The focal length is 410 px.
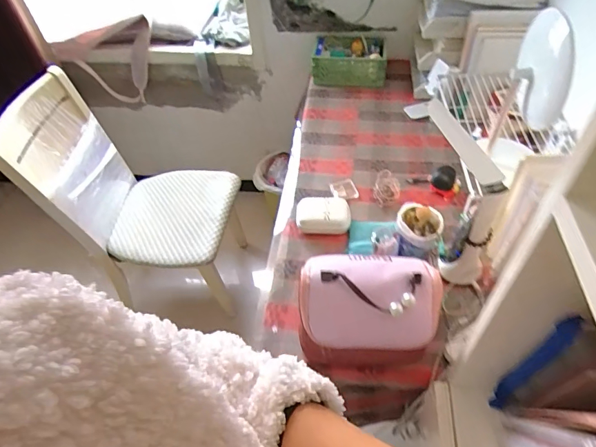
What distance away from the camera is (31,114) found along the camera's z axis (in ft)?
4.044

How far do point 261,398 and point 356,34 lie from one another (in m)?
1.390

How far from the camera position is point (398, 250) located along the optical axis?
81.9 centimetres

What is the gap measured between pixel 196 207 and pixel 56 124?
0.484 m

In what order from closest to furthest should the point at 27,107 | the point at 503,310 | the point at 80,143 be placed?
the point at 503,310 < the point at 27,107 < the point at 80,143

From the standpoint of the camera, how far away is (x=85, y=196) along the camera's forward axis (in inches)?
52.78

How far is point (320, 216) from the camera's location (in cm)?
96.6

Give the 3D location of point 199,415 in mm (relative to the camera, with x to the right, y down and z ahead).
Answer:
(-56, 109, 237)

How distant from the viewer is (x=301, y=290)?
0.690 meters

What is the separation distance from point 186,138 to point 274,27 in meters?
0.698

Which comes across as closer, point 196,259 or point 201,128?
point 196,259

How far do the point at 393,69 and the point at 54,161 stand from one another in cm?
111.4

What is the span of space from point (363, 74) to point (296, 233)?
2.269 ft

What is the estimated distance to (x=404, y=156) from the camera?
1.175 metres

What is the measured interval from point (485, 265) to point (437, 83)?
636mm

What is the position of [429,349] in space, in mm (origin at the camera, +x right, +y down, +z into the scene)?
(258, 246, 795)

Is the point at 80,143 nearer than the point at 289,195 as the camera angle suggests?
Yes

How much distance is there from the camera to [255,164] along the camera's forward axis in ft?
6.617

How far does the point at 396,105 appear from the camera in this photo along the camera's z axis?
1.339 meters

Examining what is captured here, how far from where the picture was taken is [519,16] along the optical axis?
102.6cm

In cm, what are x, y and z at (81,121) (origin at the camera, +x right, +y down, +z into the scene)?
(-68.4, -32.3, 133.9)

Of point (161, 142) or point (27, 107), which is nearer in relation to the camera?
point (27, 107)

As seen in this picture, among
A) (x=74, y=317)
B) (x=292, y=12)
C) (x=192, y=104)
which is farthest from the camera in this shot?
(x=192, y=104)
